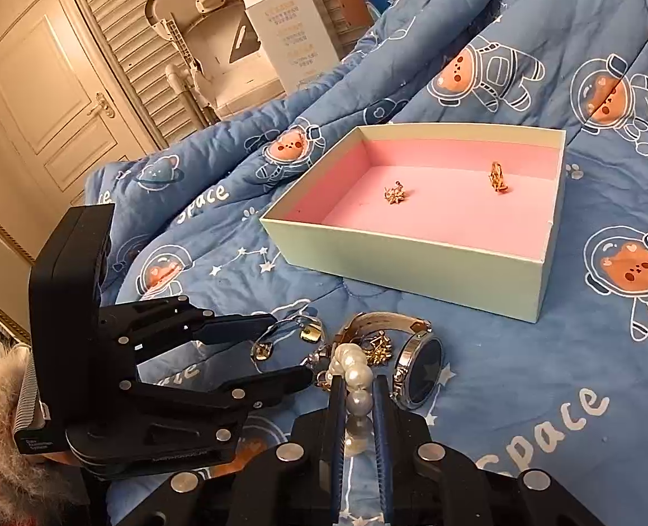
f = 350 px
Query: what depth is the spot at (321, 252) at
Spell it out.
Result: twenty-four centimetres
Query: Depth reading at the spot at (277, 105)? Spell it out.
Result: thirty-nine centimetres
Query: distance camera the spot at (75, 261)
Spell it out.
Result: ten centimetres
Query: Quick one: depth of the spot at (276, 225)? Spell it out.
Result: twenty-five centimetres
Query: What is the depth separation between the spot at (414, 282) and the spot at (297, 325), the farther of the two? Spell it out.
Result: three centimetres
Query: please estimate depth for the spot at (398, 314)
Spell it out.
Result: nineteen centimetres
